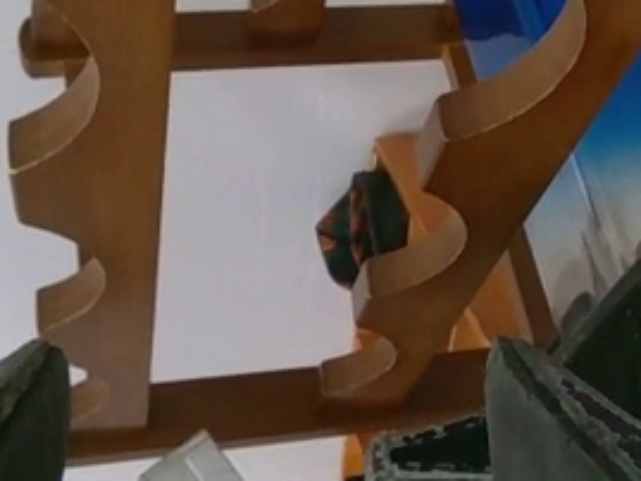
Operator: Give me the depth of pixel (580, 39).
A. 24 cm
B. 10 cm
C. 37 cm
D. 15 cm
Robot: A
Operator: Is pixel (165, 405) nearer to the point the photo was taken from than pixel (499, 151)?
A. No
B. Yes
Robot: A
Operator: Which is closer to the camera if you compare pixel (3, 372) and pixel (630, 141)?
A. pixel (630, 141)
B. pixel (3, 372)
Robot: B
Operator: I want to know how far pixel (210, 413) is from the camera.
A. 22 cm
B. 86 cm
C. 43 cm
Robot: C
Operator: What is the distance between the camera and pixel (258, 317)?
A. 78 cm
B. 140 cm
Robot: A
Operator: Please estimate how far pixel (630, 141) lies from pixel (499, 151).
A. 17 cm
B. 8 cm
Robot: B
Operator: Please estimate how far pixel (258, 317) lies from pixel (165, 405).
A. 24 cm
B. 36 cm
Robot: B
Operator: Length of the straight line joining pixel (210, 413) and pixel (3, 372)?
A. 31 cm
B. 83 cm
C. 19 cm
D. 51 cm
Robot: A
